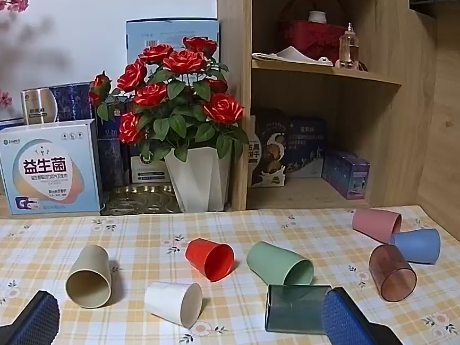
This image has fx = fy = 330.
If the white cup seen at (177, 303) and the beige cup seen at (88, 282) swapped places, which one would move leftward in the picture, the white cup seen at (177, 303) or the beige cup seen at (88, 282)? The white cup
Which vertical edge of the frame is the closest one to the beige cup seen at (88, 282), left or right? Left
